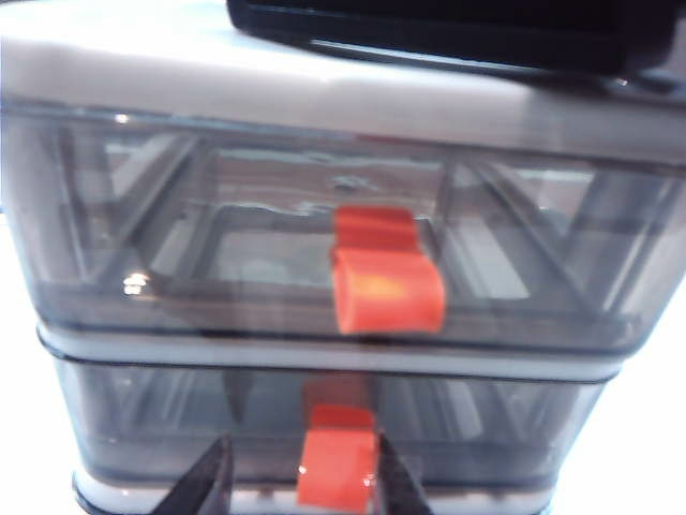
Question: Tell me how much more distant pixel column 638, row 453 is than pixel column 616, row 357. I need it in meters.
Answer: 0.115 meters more distance.

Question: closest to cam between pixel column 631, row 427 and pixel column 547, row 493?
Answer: Pixel column 547, row 493 is the nearer one.

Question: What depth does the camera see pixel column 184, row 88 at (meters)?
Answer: Around 0.060 meters.

